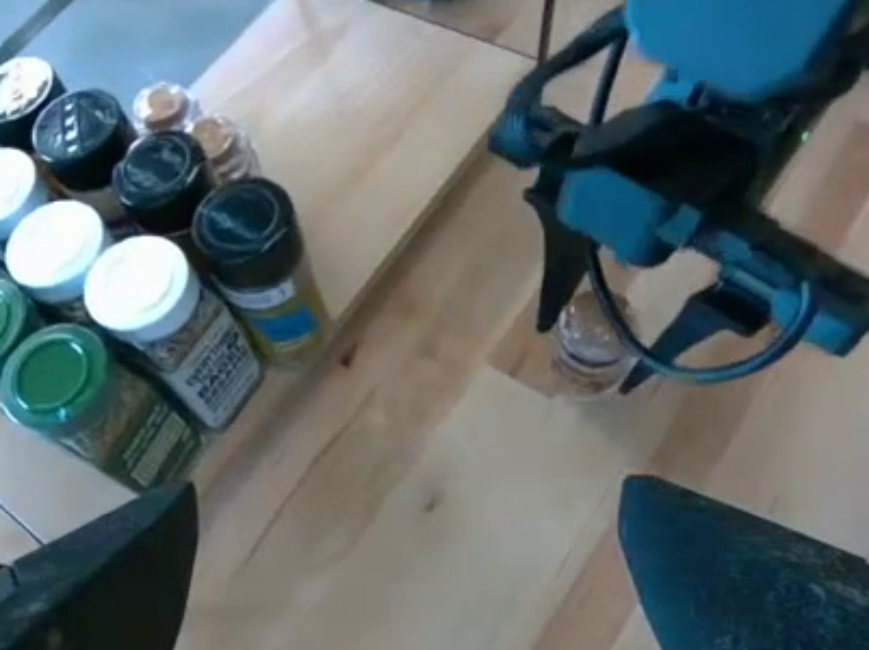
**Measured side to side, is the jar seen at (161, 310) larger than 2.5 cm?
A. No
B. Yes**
B

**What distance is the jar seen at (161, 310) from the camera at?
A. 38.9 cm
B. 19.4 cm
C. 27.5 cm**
C

